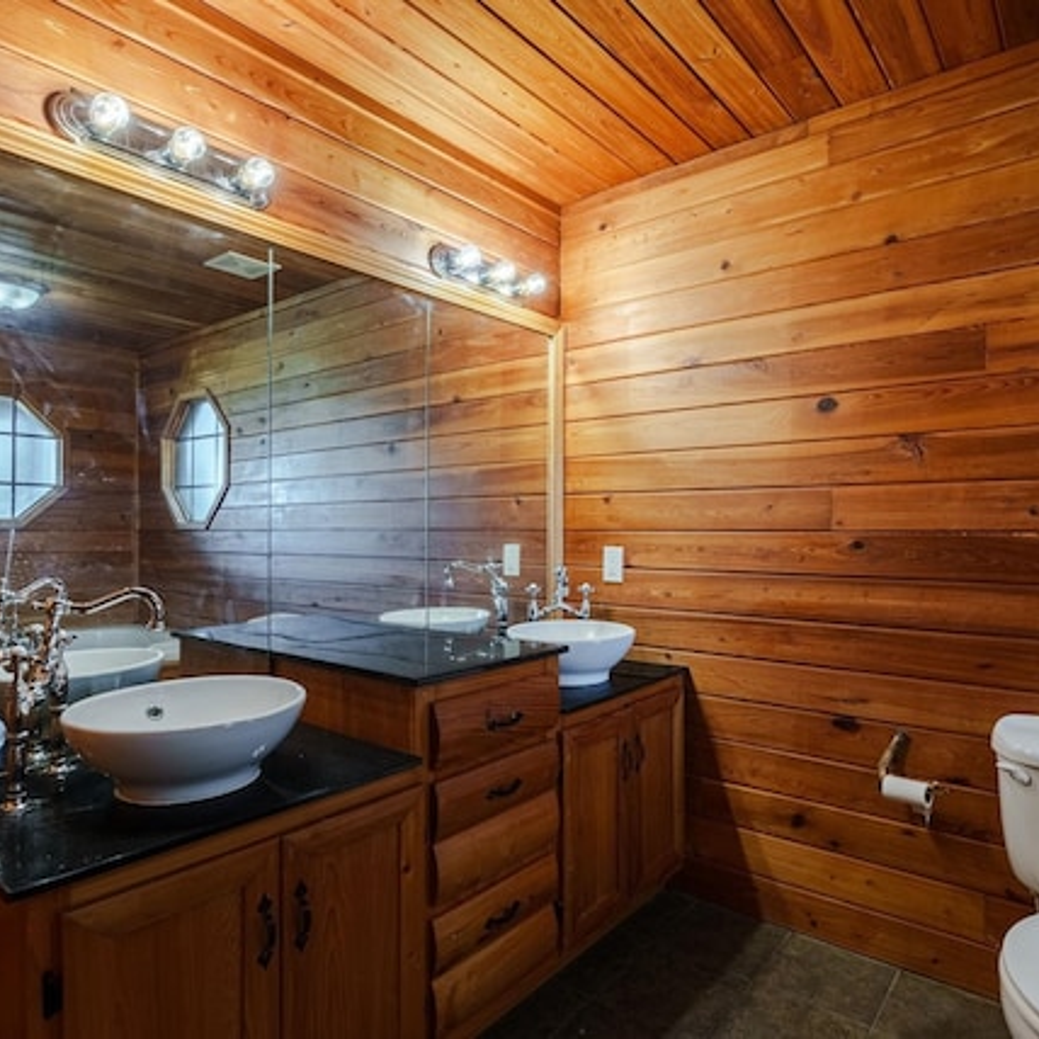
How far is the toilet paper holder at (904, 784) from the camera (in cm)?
195.9
